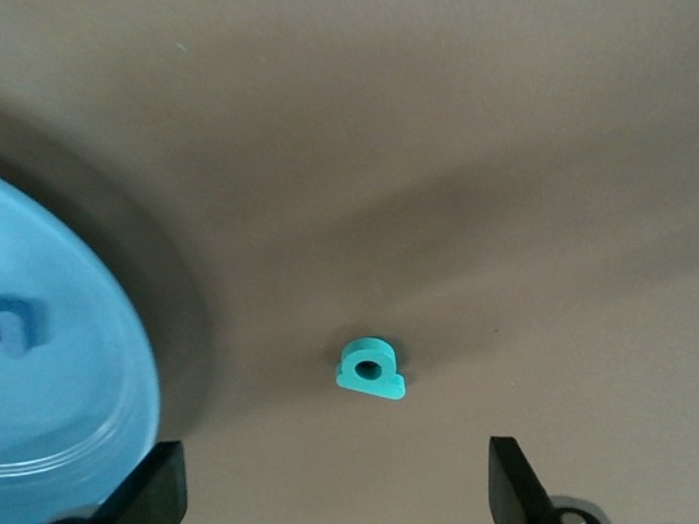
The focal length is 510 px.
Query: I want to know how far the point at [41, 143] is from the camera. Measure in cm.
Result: 18.2 cm
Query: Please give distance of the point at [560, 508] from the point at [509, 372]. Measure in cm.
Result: 12.6 cm
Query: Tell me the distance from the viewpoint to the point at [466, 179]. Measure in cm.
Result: 18.7 cm
